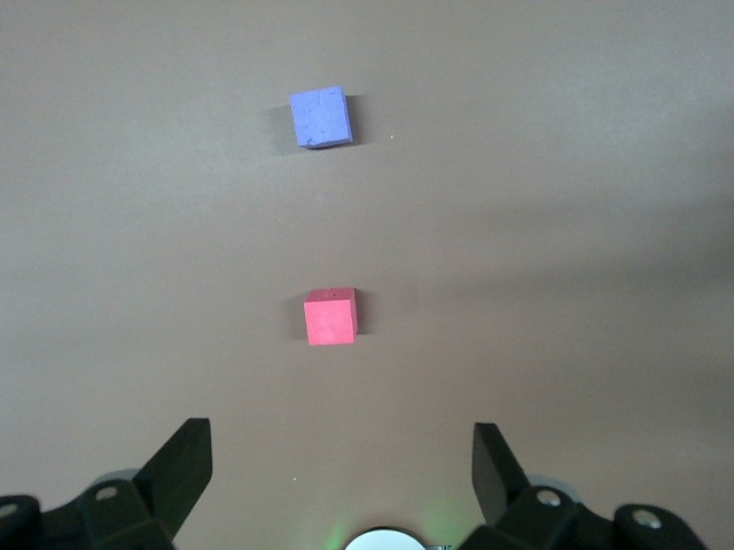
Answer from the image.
Prompt: distance left right from fingers to the pinkish-red cube seen at 330,317?
Response: 41 millimetres left

Prompt: distance left right from fingers to the purple-blue cube seen at 319,116?
Response: 49 millimetres left

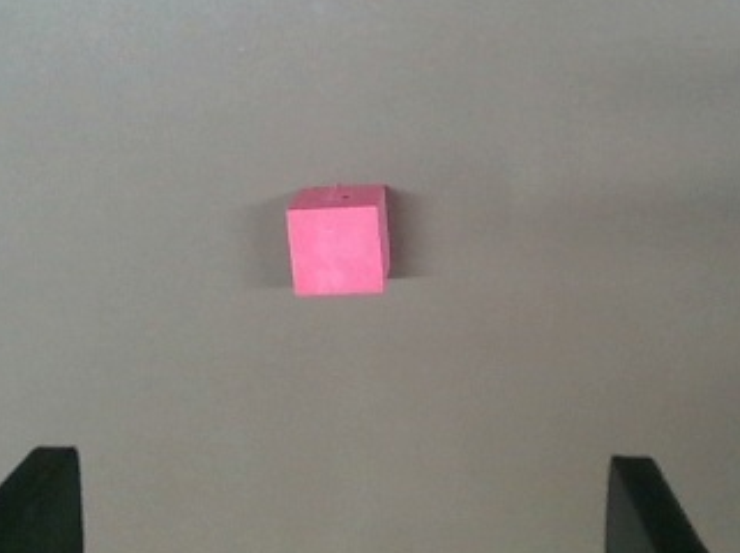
Prompt: distance left right from fingers to the pinkish-red cube?
Response: 30 millimetres left

